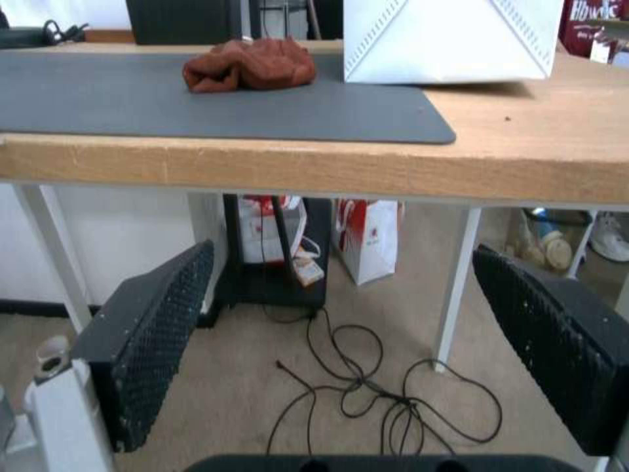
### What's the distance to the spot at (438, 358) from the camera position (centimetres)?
approx. 103 cm

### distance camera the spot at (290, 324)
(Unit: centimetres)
approx. 121 cm

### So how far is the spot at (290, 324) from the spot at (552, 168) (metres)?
approx. 1.08 m

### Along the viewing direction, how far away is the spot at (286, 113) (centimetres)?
approx. 26 cm

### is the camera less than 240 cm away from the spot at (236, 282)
yes

